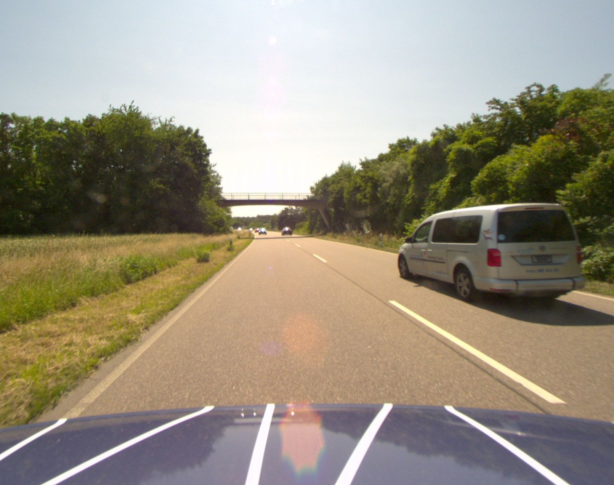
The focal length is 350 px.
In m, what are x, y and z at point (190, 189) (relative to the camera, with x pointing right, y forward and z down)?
(-14.60, 41.43, -6.54)

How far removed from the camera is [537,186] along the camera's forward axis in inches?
593

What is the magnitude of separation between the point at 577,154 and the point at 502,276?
434 inches

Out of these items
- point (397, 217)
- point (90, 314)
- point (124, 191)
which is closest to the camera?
point (90, 314)

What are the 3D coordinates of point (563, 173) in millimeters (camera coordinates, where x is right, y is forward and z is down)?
(9133, 13561, -2531)

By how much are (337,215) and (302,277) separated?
39525mm

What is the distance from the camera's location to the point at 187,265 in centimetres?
1541

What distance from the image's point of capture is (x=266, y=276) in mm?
11645

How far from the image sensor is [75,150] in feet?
118

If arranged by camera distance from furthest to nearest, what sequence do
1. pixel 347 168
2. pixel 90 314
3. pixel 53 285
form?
pixel 347 168 > pixel 53 285 > pixel 90 314

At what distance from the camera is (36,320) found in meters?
5.68

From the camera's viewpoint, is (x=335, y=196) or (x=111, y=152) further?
(x=335, y=196)

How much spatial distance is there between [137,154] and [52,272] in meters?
35.3

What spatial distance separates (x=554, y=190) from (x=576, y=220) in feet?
39.3

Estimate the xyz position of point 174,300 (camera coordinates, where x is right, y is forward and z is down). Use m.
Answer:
(-3.02, 7.55, 1.29)

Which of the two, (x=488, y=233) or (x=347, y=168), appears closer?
(x=488, y=233)

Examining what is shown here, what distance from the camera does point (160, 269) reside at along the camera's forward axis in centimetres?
1223

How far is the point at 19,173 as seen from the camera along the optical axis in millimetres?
35024

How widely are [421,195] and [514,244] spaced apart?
21.6 metres

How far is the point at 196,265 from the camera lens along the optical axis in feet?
49.4

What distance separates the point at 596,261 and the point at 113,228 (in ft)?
141

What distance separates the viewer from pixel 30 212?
119ft
